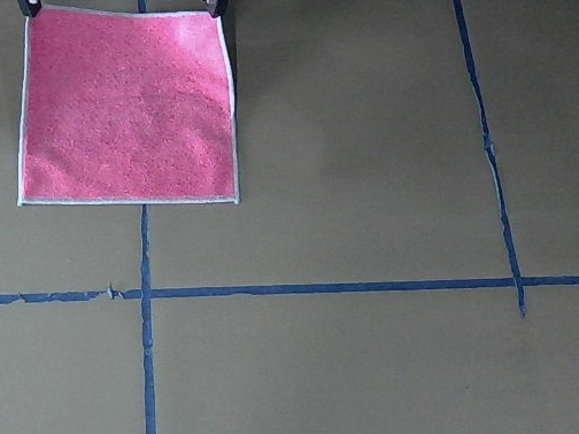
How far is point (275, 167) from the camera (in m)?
0.898
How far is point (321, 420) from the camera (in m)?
0.785
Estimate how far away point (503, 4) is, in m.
1.012
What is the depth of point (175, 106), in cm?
92.0
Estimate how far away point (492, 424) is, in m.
0.794
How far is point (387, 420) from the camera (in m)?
0.789
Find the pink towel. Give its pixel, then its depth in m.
(117, 108), 0.918 m
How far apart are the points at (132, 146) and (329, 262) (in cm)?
25.3
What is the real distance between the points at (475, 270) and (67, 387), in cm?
45.0
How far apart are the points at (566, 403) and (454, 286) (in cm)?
15.9
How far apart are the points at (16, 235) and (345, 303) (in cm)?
35.8
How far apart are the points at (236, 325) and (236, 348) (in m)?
0.024
